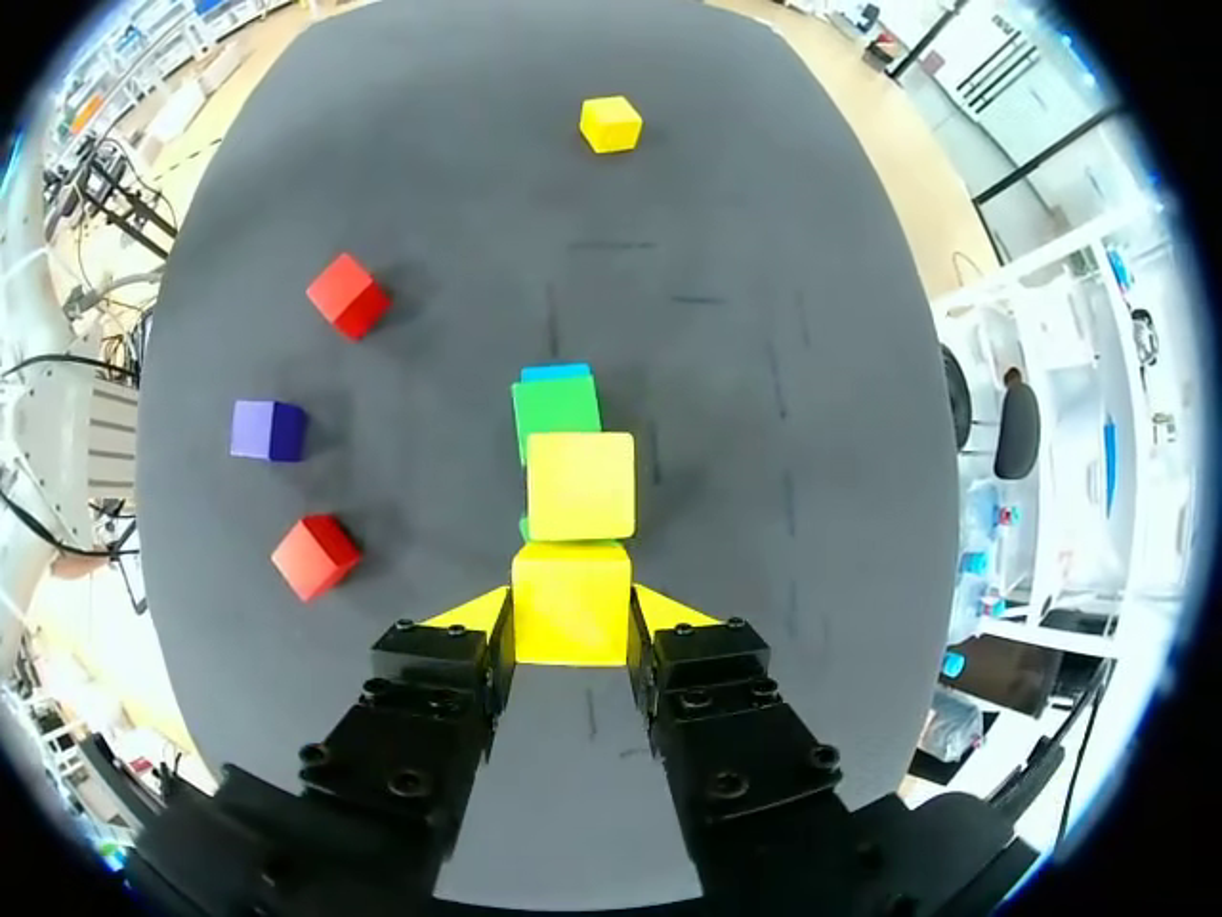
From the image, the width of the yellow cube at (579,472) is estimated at 30 mm.
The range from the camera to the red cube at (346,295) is 164 mm.
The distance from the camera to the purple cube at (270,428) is 153 mm.
